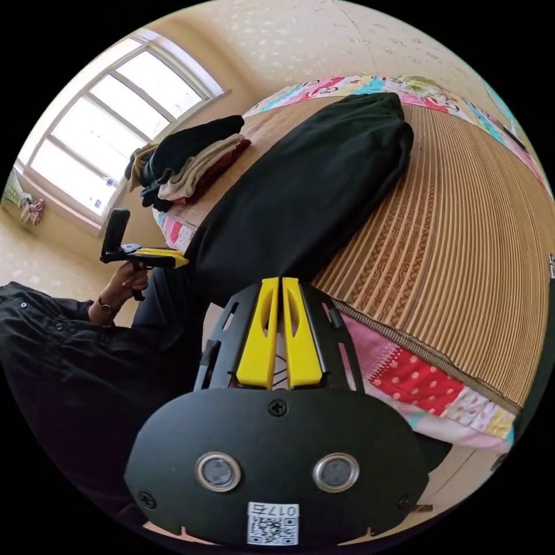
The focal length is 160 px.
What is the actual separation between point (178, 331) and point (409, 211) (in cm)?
59.0

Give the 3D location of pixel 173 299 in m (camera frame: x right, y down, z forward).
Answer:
(-0.320, 0.056, 0.432)

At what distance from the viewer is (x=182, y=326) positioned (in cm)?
41.5

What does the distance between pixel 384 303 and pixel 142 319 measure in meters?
0.58

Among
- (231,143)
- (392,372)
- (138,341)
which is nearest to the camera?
(392,372)

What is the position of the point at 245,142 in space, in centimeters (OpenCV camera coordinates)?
(-13.0, -55.2, 49.1)

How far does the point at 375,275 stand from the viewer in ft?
0.59

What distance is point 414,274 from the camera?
0.515 feet

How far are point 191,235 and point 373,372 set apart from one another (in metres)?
0.53

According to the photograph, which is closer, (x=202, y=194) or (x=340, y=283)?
(x=340, y=283)

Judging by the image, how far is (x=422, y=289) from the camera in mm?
146

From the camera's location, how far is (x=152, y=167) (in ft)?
1.14

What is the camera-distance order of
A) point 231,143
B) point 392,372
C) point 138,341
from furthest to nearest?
point 231,143 > point 138,341 > point 392,372

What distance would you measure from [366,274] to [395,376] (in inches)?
5.22

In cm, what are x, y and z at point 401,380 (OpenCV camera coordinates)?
(14.8, 11.8, 13.7)

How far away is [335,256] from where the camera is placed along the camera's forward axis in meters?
0.22

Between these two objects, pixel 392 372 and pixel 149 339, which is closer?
pixel 392 372

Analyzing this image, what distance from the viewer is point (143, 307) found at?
1.313ft

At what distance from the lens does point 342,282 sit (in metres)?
0.20

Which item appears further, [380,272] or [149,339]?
[149,339]

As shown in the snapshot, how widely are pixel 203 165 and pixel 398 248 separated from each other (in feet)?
1.95

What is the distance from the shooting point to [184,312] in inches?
17.17

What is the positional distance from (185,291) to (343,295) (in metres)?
0.46
